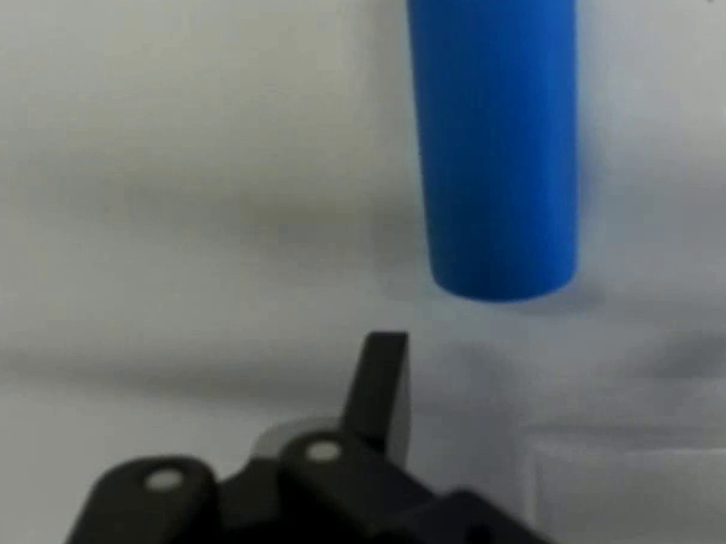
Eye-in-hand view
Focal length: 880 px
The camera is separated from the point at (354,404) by 13.1 centimeters.
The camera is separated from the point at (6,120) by 18.5 centimeters.
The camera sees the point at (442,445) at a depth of 21.4 centimeters.
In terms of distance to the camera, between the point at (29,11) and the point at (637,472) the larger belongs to the point at (637,472).
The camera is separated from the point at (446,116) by 14.8 centimeters.
